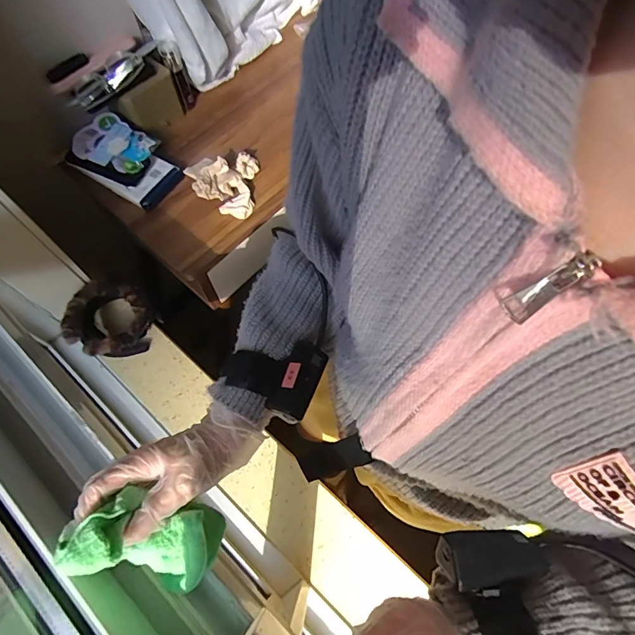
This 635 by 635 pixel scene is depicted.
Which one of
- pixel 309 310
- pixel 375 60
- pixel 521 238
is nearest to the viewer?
pixel 521 238

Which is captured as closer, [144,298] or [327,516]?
[327,516]

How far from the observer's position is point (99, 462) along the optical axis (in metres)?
0.459

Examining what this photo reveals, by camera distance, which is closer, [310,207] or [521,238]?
[521,238]

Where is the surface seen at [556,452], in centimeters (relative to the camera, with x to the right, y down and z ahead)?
(11.5, 6.5, 20.0)

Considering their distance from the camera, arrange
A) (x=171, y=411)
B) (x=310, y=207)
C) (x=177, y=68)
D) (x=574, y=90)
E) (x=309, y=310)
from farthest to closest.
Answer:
(x=177, y=68) → (x=171, y=411) → (x=309, y=310) → (x=310, y=207) → (x=574, y=90)

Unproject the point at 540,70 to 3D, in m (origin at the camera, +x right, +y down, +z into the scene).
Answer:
(0.072, -0.079, 0.134)

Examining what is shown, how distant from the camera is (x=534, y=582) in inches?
11.55

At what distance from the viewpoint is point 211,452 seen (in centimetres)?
34.9

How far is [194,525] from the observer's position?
0.315m

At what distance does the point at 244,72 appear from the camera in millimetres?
1010

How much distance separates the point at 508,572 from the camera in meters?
0.291

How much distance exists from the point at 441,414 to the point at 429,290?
0.238ft

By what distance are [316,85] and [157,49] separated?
794 mm

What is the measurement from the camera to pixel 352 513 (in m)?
0.721

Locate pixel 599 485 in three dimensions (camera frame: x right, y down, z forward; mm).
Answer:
(127, 76, 187)

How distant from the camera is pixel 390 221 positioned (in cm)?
23.7

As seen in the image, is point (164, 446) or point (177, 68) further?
point (177, 68)

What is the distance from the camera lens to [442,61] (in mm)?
182

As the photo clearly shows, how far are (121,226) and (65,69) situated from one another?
316 millimetres

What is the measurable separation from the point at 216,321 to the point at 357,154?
117.4 cm

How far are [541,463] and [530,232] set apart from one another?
11.9cm

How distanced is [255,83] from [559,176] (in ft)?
3.367
